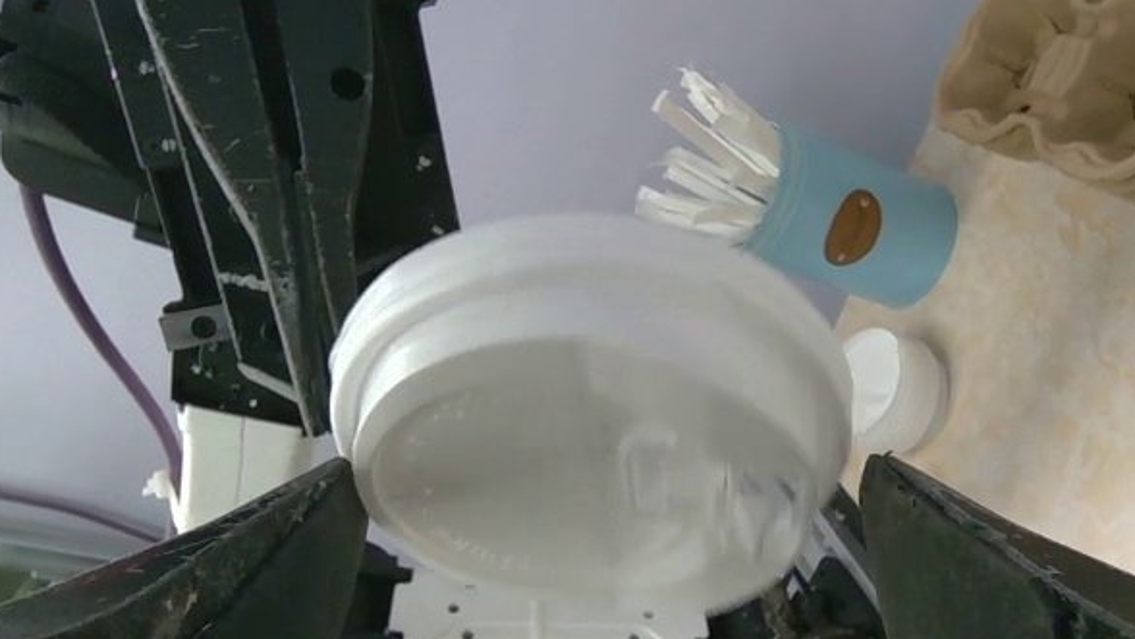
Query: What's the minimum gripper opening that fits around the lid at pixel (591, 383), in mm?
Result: 78 millimetres
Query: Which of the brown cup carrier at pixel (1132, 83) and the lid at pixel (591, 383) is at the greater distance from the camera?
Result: the brown cup carrier
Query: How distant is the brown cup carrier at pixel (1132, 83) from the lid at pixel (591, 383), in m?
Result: 0.471 metres
